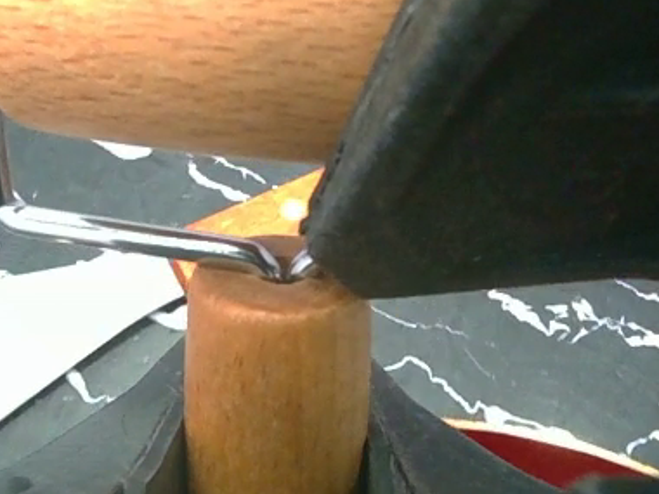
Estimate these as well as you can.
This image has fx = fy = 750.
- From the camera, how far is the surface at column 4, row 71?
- 6.5 centimeters.
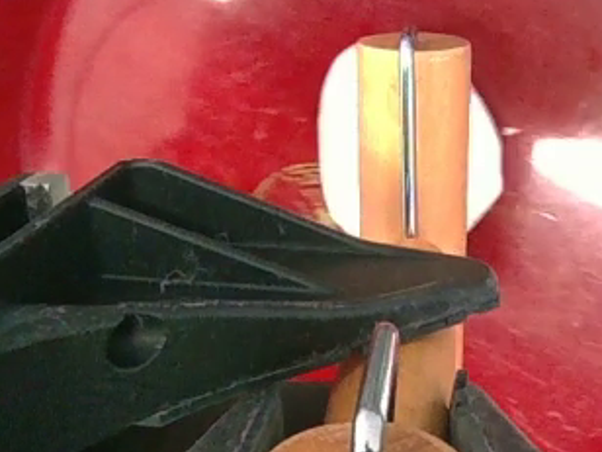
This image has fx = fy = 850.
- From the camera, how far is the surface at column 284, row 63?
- 30.1 centimeters.
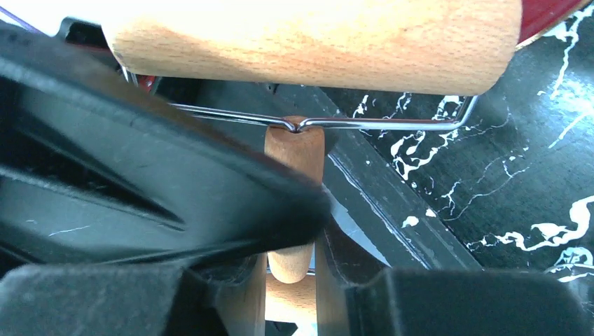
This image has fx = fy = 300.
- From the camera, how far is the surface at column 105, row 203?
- 6.2 centimeters.
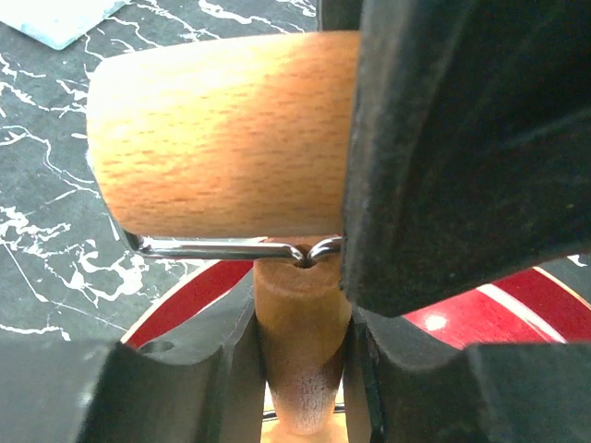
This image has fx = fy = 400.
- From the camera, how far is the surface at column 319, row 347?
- 9.1 centimeters.
